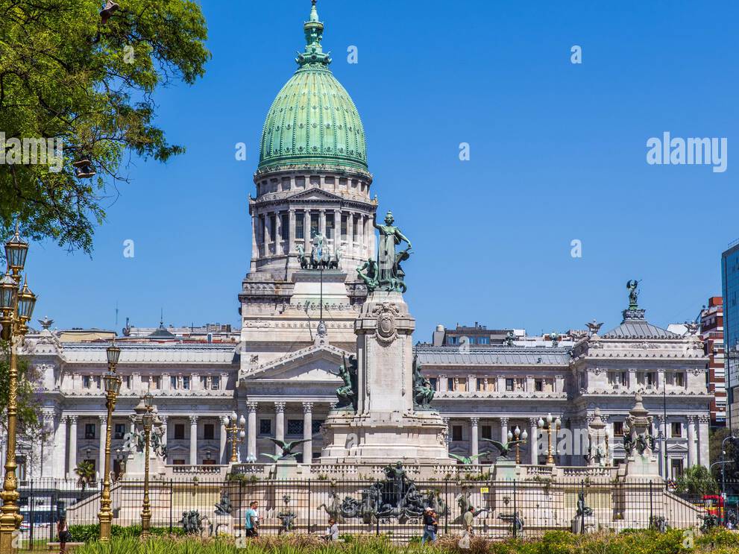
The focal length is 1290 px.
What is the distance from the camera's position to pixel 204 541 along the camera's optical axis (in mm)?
28331

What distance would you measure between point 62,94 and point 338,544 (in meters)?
11.0

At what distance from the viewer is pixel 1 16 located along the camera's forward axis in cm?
2455

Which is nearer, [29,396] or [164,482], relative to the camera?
[29,396]

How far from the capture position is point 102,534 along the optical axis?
118 feet

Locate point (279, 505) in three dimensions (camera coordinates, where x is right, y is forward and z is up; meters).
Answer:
(-3.65, 51.94, -9.23)

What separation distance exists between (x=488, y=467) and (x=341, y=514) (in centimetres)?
817

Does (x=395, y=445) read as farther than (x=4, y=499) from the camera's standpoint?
Yes

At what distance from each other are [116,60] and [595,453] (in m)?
52.9

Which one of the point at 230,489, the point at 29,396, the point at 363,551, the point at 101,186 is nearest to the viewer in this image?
the point at 363,551

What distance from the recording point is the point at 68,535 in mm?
47593

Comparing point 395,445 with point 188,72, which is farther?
point 395,445

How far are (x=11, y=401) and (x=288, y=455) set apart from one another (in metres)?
34.2

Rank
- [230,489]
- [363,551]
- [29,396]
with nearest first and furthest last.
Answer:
[363,551] → [29,396] → [230,489]

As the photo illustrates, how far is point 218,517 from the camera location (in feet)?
151

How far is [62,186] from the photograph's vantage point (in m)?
29.1

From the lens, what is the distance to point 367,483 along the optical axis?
50.8 m

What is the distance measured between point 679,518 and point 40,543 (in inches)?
1014

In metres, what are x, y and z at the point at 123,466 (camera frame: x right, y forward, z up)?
(-13.17, 68.66, -10.14)

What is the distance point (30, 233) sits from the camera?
95.8 feet

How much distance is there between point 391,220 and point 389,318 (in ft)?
19.0

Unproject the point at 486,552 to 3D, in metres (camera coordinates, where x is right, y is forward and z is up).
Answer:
(3.00, 33.00, -7.06)

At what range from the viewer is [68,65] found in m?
26.8
